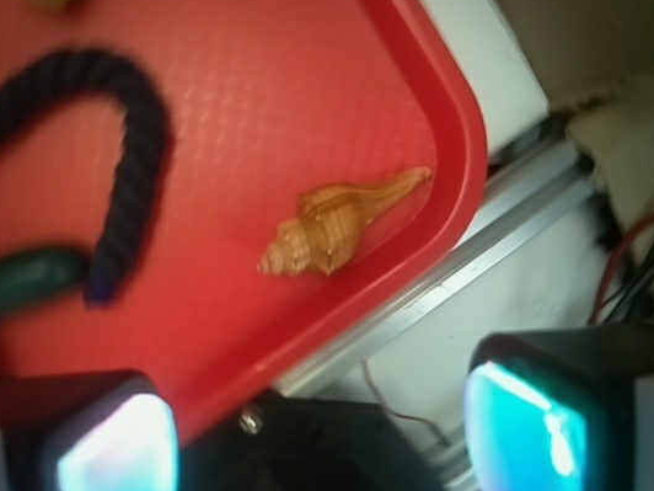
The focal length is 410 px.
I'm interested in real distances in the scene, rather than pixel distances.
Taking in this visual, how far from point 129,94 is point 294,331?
11.8cm

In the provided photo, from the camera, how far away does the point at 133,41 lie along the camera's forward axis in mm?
160

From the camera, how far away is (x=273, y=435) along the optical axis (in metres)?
0.18

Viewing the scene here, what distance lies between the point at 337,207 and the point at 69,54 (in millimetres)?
121

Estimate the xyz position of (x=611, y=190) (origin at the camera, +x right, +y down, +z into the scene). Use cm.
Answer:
(13.7, -2.7, 18.8)

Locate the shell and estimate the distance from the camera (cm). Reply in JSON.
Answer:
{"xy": [332, 224], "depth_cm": 15.7}

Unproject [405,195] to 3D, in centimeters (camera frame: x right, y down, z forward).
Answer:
(3.4, -2.2, 18.0)

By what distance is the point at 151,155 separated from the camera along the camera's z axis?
16.1 cm

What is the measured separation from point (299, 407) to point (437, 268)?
8.9cm

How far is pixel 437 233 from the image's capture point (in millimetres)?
177

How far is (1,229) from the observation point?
0.529 ft

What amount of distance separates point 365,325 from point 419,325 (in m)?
0.04

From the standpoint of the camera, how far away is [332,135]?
178 millimetres

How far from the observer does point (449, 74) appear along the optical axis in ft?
0.55

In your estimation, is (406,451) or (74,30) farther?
(406,451)

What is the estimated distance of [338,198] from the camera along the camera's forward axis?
0.16m

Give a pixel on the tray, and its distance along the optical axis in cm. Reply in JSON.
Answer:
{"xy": [464, 135], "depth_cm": 17.2}
